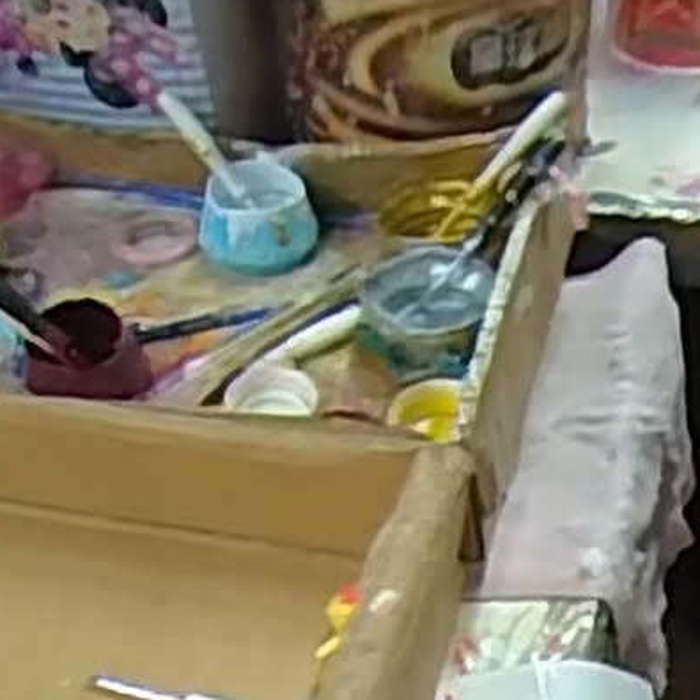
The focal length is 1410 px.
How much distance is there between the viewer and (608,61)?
685 mm

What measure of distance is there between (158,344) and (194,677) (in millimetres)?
161

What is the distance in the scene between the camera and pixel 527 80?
56.4 centimetres

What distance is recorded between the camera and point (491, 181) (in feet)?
1.806

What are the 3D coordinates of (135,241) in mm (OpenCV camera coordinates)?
(-90, -45, 588)

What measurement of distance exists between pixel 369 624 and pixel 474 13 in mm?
265

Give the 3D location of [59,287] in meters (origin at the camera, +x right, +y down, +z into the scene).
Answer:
(-0.118, -0.025, 0.566)

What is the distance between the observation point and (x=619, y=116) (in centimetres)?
64.4

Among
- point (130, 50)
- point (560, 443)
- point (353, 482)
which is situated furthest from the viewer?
point (130, 50)

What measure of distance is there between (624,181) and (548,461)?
174 millimetres

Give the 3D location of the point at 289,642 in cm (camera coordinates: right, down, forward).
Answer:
(-1.8, 8.8, 41.8)

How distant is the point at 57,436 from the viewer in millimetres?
441

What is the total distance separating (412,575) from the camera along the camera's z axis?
370mm

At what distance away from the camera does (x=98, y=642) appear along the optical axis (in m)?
0.418

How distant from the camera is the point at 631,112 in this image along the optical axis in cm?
64.8

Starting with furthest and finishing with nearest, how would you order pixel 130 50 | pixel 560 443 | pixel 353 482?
pixel 130 50 → pixel 560 443 → pixel 353 482

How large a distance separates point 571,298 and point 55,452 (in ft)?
0.716

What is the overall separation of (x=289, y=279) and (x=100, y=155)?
110 millimetres

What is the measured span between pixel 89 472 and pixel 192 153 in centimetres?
18.1

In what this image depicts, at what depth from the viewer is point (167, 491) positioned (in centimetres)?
44.4

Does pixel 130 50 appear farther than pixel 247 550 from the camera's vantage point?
Yes

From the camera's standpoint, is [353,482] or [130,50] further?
[130,50]

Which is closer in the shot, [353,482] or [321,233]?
[353,482]
